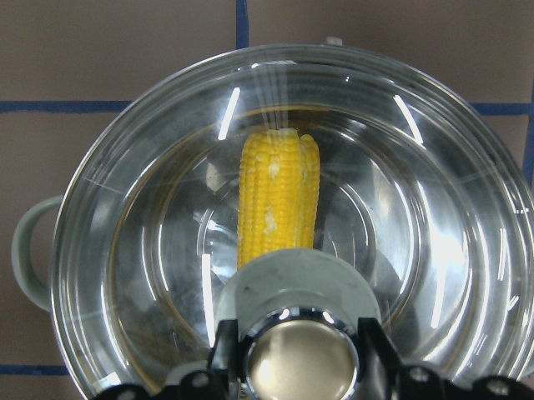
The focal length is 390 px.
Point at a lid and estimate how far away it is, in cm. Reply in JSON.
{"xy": [450, 209], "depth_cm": 22.4}
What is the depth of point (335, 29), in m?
0.306
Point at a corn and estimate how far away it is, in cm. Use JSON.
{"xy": [277, 196], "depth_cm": 23.2}
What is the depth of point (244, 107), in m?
0.201
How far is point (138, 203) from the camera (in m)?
0.222
